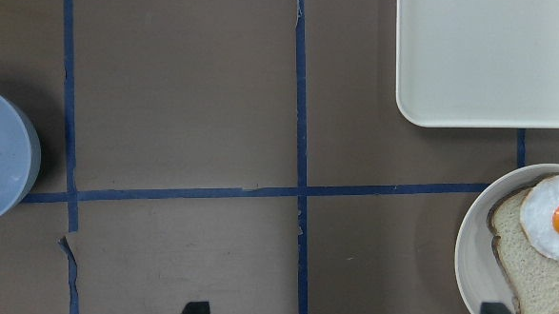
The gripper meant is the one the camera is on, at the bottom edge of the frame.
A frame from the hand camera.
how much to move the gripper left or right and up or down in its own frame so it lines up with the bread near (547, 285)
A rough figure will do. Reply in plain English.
The alignment correction needed for the bread near (547, 285) in the gripper frame is 24 centimeters right and 12 centimeters down.

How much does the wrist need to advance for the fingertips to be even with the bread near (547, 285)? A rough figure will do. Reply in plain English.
Only counting the approach direction, the bread near (547, 285) is forward of the fingertip plane by 30 centimeters.

